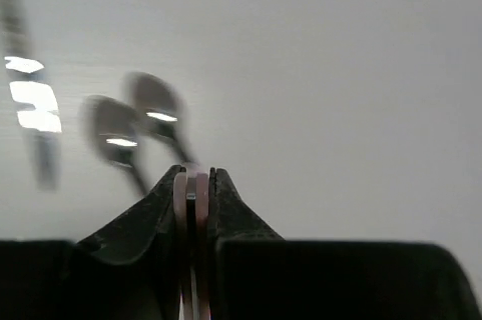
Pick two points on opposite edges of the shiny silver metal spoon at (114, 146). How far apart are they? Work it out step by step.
Physical span ≈ 3.6 cm
Endpoints: (97, 149), (138, 143)
Span in pixels = sqrt((138 - 97)^2 + (149 - 143)^2) = 41 px
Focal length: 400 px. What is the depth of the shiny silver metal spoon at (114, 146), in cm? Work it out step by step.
Depth = focal length * physical span / span in pixels = 400 * 3.6 / 41 = 35.1 cm
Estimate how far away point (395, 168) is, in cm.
42.7
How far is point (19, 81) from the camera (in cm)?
32.6
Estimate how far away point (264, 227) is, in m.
0.092
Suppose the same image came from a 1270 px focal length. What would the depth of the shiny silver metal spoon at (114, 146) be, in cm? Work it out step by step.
Depth = focal length * physical span / span in pixels = 1270 * 3.6 / 41 = 111.5 cm
